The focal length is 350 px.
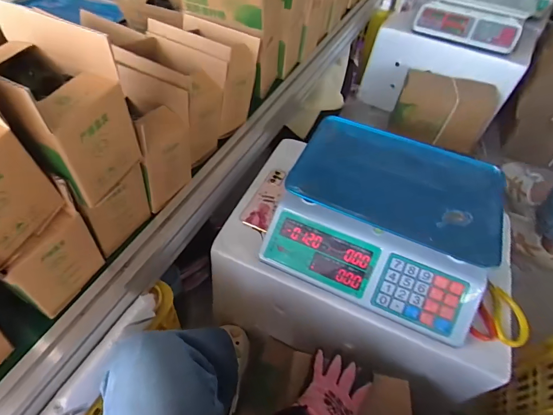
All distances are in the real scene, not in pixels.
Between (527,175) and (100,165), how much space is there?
1084 millimetres

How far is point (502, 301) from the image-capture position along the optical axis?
24.13 inches

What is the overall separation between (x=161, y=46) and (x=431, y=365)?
2.323 ft

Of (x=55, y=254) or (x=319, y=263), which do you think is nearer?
(x=55, y=254)

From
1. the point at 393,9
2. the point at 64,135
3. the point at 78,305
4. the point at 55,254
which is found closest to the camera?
the point at 64,135

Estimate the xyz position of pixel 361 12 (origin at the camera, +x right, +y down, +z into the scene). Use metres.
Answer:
(0.285, -0.665, 1.246)

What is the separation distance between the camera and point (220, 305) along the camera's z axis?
2.589ft

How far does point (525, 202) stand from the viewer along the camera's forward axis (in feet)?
3.568

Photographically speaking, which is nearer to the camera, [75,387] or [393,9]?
[75,387]

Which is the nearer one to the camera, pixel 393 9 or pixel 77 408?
pixel 77 408

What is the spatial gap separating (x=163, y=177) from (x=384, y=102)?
1.085 m

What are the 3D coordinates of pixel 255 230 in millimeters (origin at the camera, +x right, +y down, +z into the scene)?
(-41, 43, 654)

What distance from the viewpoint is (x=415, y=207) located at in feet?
2.220

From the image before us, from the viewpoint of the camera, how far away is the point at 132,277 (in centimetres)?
51.0

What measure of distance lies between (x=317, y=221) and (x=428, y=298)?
0.203 metres

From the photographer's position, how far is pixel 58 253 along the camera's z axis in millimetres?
403

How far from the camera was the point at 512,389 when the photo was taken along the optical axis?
77.9cm

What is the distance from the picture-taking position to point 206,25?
0.696 meters

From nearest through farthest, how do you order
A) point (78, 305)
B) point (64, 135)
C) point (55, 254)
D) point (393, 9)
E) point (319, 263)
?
point (64, 135), point (55, 254), point (78, 305), point (319, 263), point (393, 9)

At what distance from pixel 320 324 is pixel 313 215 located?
21.4 cm

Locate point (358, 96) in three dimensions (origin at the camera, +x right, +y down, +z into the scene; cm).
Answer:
(32.5, -44.8, 146.9)

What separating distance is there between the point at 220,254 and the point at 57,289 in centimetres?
26.8

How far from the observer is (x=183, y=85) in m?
0.525
